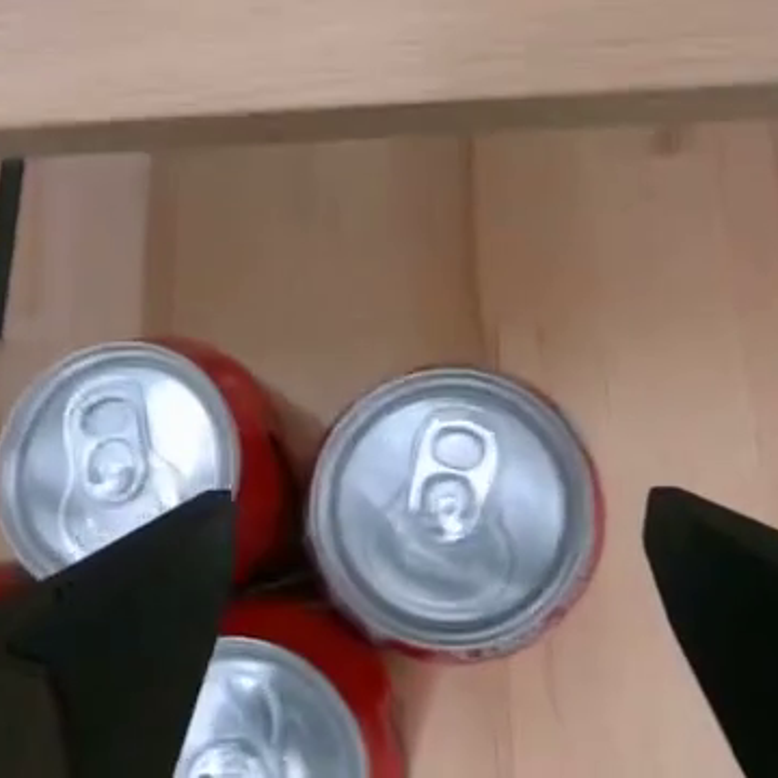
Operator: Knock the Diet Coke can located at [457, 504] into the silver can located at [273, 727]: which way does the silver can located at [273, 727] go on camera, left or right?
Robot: left
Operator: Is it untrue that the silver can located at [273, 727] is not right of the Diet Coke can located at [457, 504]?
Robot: no
